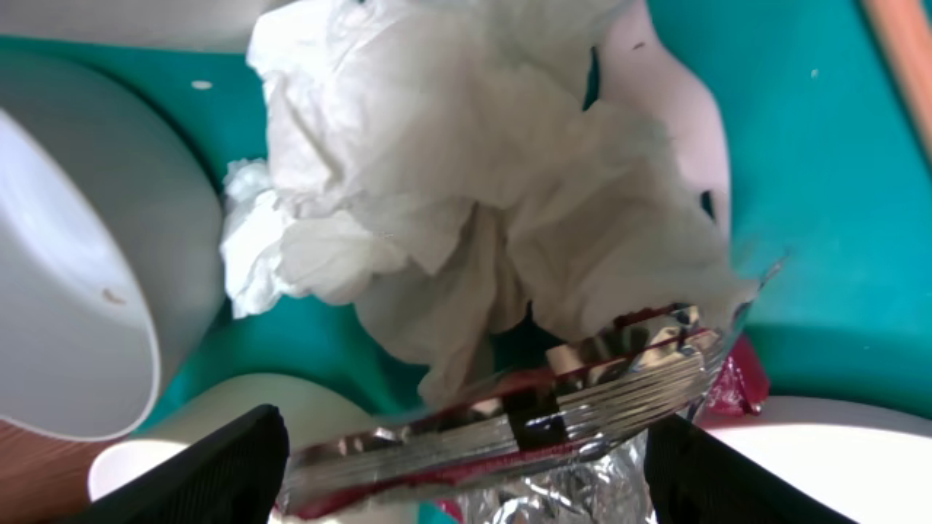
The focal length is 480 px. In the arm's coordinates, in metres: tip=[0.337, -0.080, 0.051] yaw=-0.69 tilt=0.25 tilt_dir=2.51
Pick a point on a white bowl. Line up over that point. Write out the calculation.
White bowl: at (111, 284)
Going straight down, the gripper lands at: (462, 430)
Gap right in the image ≈ -0.150 m
Gap up in the image ≈ -0.016 m, after correcting for the viewing angle (in raw pixels, the point is above the landing spot)
Image right, in the arm's axes = (cos(yaw), sin(yaw)) = (cos(-0.69), sin(-0.69)) = (0.771, -0.637)
Image up, in the arm's axes = (-sin(yaw), cos(yaw)) = (0.637, 0.771)
Move = gap right × image right + gap up × image up = -0.150 × (0.771, -0.637) + (-0.016) × (0.637, 0.771) = (-0.126, 0.083) m
Target = tip + move = (0.337, -0.080) + (-0.126, 0.083) = (0.211, 0.003) m
Distance to move = √((-0.126)² + 0.083²) = 0.151 m
Lined up already (within 0.02 m)? 0.151 ≥ 0.02, so no
